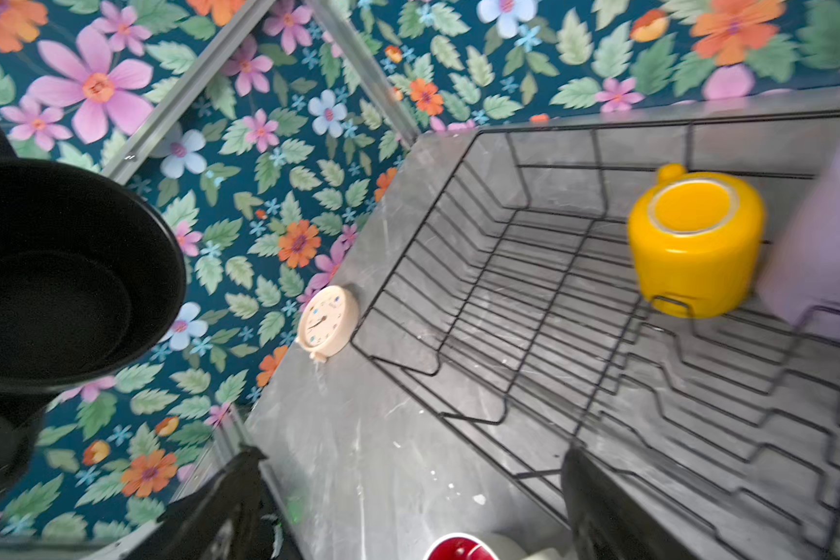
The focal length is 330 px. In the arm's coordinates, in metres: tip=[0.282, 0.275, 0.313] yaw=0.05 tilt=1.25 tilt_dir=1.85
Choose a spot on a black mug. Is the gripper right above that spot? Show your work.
Black mug: at (52, 287)
Spot straight below the gripper: (603, 538)
Gap right in the picture ≈ -0.169 m
Gap up in the picture ≈ 0.088 m
Picture right, in the arm's axes = (cos(yaw), sin(yaw)) = (cos(0.05), sin(0.05)) = (0.999, 0.050)
Picture up, in the arm's axes = (-sin(yaw), cos(yaw)) = (-0.050, 0.999)
Move = gap right × picture right + gap up × picture up = -0.169 × (0.999, 0.050) + 0.088 × (-0.050, 0.999) = (-0.173, 0.079) m
Target = tip + move = (0.282, 0.275) + (-0.173, 0.079) = (0.109, 0.354) m
Length of the move = √((-0.173)² + 0.079²) = 0.190 m
Lined up (within 0.02 m)? 0.190 ≥ 0.02, so no
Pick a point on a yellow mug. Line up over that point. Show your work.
Yellow mug: at (697, 217)
Spot straight below the gripper: (603, 538)
Gap right in the picture ≈ 0.149 m
Gap up in the picture ≈ 0.164 m
Picture right, in the arm's axes = (cos(yaw), sin(yaw)) = (cos(0.05), sin(0.05)) = (0.999, 0.050)
Picture up, in the arm's axes = (-sin(yaw), cos(yaw)) = (-0.050, 0.999)
Move = gap right × picture right + gap up × picture up = 0.149 × (0.999, 0.050) + 0.164 × (-0.050, 0.999) = (0.141, 0.171) m
Target = tip + move = (0.282, 0.275) + (0.141, 0.171) = (0.423, 0.446) m
Length of the move = √(0.141² + 0.171²) = 0.222 m
Lined up before moving (within 0.02 m)? 0.222 ≥ 0.02, so no
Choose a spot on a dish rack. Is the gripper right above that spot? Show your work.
Dish rack: at (532, 348)
Spot straight below the gripper: (603, 538)
Gap right in the picture ≈ -0.013 m
Gap up in the picture ≈ 0.173 m
Picture right, in the arm's axes = (cos(yaw), sin(yaw)) = (cos(0.05), sin(0.05)) = (0.999, 0.050)
Picture up, in the arm's axes = (-sin(yaw), cos(yaw)) = (-0.050, 0.999)
Move = gap right × picture right + gap up × picture up = -0.013 × (0.999, 0.050) + 0.173 × (-0.050, 0.999) = (-0.022, 0.172) m
Target = tip + move = (0.282, 0.275) + (-0.022, 0.172) = (0.260, 0.447) m
Length of the move = √((-0.022)² + 0.172²) = 0.173 m
Lined up (within 0.02 m)? 0.173 ≥ 0.02, so no
